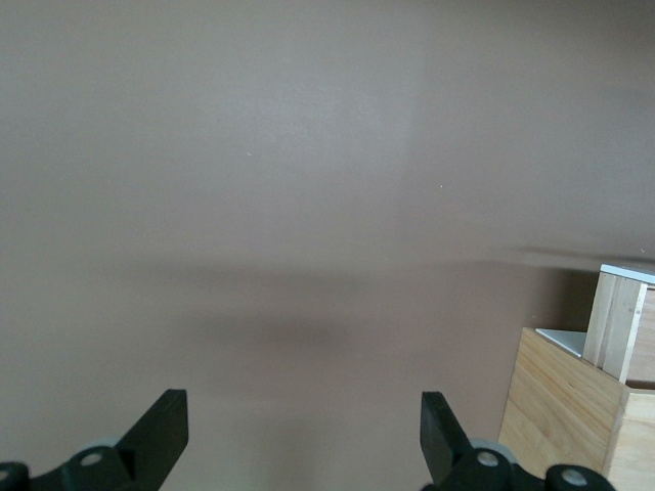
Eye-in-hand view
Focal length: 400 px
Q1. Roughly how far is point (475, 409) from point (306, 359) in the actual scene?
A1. They're about 30.1 centimeters apart.

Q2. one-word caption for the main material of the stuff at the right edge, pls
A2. Wood

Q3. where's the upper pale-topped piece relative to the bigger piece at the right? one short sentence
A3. It sits above the bigger piece, toward the right edge of the photo.

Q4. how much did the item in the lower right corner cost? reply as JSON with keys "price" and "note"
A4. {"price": null, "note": "can't tell the price from the photo"}

